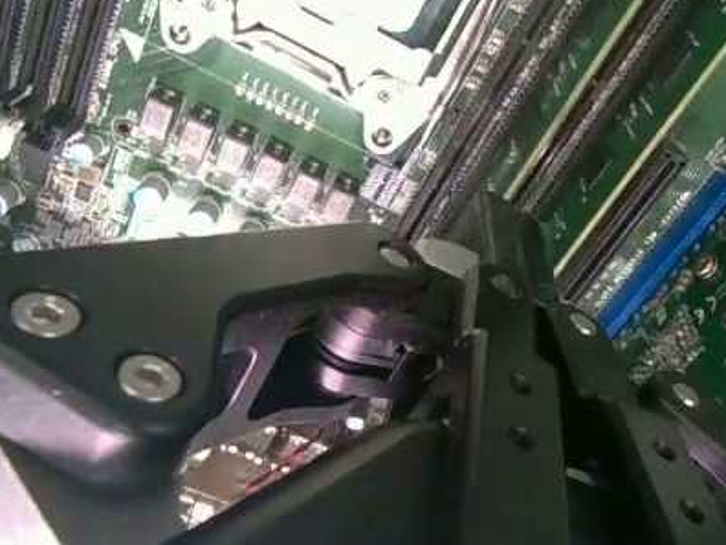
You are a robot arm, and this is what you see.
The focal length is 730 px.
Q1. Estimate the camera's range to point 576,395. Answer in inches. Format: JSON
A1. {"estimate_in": 4.2}

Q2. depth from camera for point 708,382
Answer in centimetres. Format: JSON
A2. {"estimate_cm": 15.9}

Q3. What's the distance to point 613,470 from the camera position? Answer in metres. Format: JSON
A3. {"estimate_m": 0.094}

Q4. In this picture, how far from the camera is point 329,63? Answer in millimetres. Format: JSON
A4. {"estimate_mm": 181}

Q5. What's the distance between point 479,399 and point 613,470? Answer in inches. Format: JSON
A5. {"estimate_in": 0.9}

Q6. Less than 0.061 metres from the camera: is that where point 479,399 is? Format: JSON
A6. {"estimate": false}

